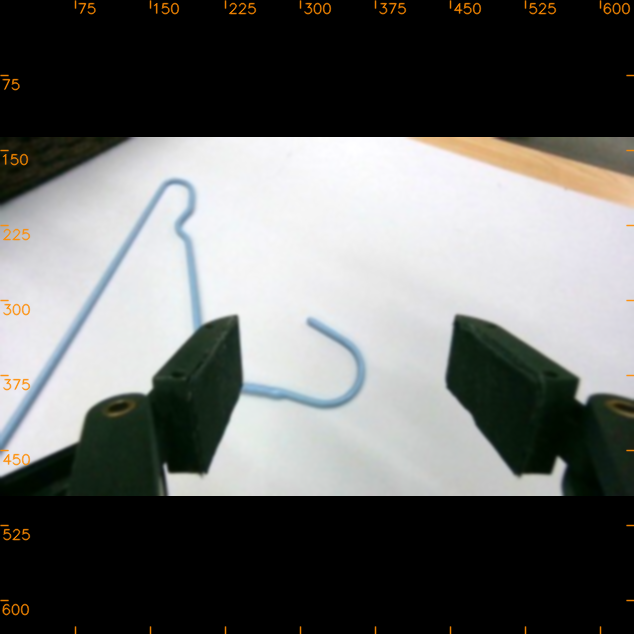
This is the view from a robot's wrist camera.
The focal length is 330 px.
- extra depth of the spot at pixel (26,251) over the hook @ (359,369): 0.063 metres
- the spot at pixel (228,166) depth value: 0.324 metres
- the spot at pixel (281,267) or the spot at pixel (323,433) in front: the spot at pixel (323,433)
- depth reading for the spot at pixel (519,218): 0.275 metres
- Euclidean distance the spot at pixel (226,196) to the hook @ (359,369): 0.205 metres
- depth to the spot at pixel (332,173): 0.314 metres
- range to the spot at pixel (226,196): 0.297 metres
